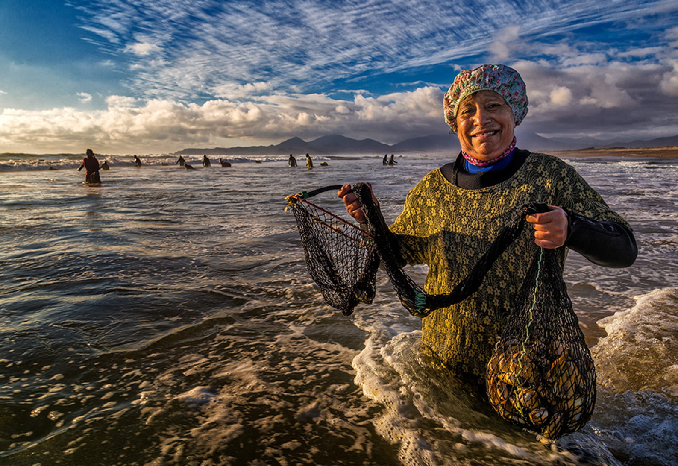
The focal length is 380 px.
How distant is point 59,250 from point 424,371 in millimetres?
6984

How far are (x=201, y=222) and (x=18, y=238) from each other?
3.73m

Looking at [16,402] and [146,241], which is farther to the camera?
[146,241]

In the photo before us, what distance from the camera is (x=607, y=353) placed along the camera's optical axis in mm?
3525

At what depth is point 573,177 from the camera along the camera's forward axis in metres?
2.18

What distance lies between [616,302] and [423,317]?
3502 millimetres

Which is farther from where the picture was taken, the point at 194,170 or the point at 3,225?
the point at 194,170

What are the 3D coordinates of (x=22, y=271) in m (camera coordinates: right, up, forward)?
(-4.80, -0.58, 5.72)

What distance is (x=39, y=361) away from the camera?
3.30 meters

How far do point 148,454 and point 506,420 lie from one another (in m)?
2.20

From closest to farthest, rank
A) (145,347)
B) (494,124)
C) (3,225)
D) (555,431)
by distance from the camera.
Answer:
(555,431) < (494,124) < (145,347) < (3,225)

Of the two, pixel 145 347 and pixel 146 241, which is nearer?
pixel 145 347

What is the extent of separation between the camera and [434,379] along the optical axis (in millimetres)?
2900

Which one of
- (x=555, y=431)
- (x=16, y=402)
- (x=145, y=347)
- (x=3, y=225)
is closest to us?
(x=555, y=431)

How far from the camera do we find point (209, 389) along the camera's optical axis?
2968 mm

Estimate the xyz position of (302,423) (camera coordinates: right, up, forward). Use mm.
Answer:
(-250, -1316, 2598)

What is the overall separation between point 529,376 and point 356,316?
8.96ft

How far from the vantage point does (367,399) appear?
289 cm

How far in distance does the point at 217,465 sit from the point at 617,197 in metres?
16.3

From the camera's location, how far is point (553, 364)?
1922mm

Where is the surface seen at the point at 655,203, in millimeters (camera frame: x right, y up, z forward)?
(10358, 949, 12306)

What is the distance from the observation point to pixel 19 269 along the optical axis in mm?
5795

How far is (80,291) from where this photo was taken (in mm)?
4974
